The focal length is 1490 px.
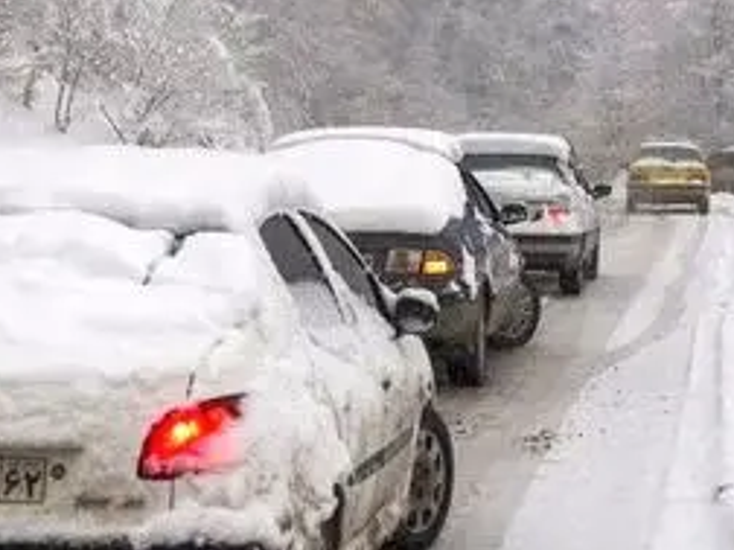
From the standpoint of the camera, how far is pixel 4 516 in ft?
12.7

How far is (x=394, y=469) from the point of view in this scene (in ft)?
18.0

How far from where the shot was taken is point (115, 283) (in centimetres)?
425

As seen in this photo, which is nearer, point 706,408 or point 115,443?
point 115,443

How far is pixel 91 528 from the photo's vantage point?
384cm

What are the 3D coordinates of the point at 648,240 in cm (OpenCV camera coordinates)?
(459, -56, 2400)

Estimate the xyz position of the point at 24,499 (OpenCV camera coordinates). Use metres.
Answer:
(-0.85, 0.56, 3.87)

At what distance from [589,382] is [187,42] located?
54.9 ft

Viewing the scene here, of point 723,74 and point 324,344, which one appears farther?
point 723,74

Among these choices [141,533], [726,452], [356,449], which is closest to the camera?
[141,533]

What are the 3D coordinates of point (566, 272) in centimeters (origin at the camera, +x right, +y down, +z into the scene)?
(204, -3, 1509)

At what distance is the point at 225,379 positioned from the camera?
3.96 m

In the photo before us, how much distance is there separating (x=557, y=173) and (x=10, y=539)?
11973 millimetres

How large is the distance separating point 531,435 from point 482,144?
7.43 meters

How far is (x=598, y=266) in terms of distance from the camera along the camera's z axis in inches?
712

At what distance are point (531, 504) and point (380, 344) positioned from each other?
1.73 meters

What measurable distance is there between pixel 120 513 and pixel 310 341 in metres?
1.02

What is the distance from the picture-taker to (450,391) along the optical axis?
997 centimetres

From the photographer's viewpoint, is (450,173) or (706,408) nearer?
(706,408)

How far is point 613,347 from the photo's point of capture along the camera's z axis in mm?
11851

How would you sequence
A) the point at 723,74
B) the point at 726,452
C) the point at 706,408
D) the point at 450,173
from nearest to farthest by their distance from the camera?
the point at 726,452, the point at 706,408, the point at 450,173, the point at 723,74

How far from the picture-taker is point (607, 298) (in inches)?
603

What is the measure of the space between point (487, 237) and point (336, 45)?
62654mm
